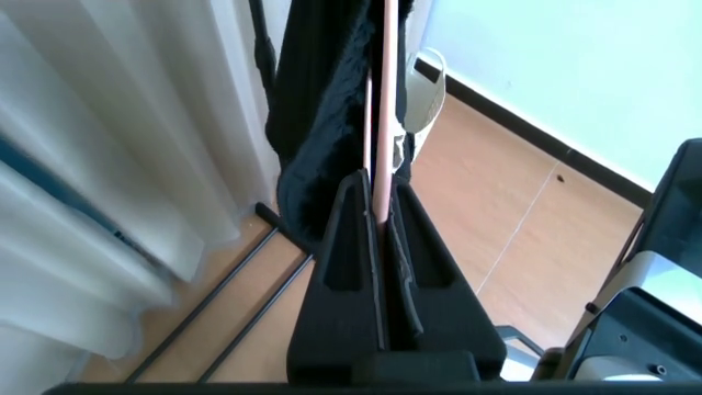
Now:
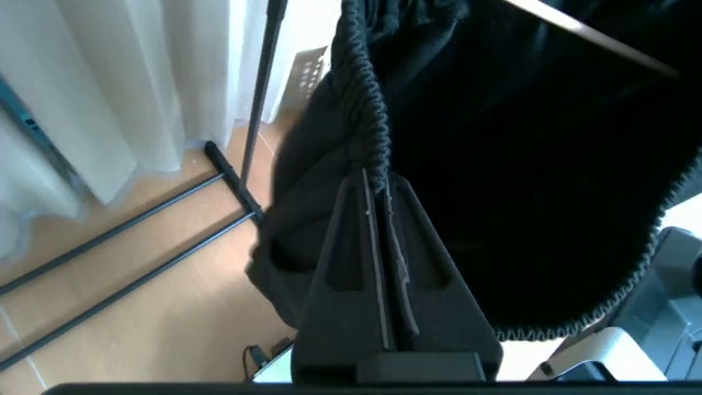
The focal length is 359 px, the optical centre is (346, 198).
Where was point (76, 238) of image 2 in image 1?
[175, 319]
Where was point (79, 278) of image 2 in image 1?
[187, 352]
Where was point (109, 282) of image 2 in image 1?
[211, 350]
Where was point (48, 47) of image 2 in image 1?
[116, 173]
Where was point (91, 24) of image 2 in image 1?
[140, 144]
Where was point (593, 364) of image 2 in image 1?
[631, 291]
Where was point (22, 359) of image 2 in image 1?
out of view
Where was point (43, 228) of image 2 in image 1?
[148, 318]
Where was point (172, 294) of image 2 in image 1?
[265, 346]
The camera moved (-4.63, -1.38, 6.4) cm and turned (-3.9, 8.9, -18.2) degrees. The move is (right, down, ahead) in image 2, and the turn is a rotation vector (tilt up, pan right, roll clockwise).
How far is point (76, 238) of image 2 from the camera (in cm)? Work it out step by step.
In image 1: (175, 319)
Lens distortion: small
With the camera's turn undone = (175, 319) rotated by (3.9, -8.9, 18.2) degrees = (76, 230)
Parallax in y = 230 - 238 = -8 px, too small to triangulate
Estimated depth ≈ 101.2 cm
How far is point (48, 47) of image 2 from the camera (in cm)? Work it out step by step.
In image 1: (116, 173)
Lens distortion: small
With the camera's turn undone = (116, 173) rotated by (3.9, -8.9, 18.2) degrees = (52, 54)
Parallax in y = 54 - 47 = 7 px, too small to triangulate
Estimated depth ≈ 56.9 cm
